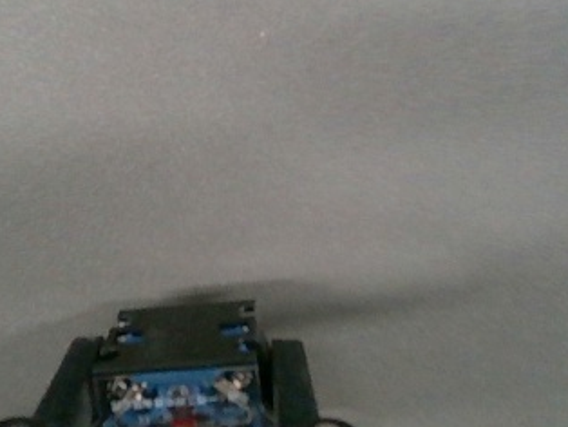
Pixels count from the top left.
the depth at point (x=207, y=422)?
approx. 5.7 inches
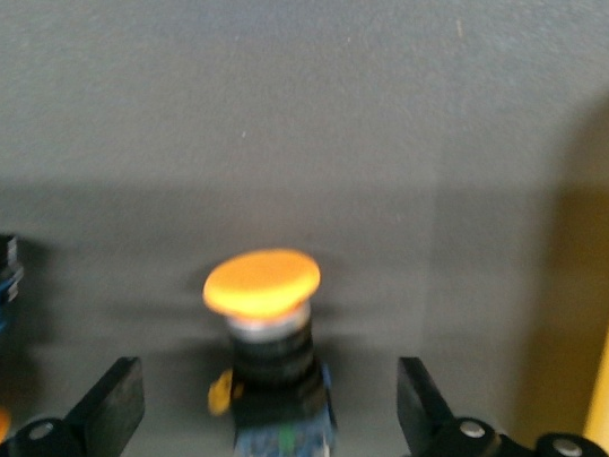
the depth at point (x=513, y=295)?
approx. 6.9 inches
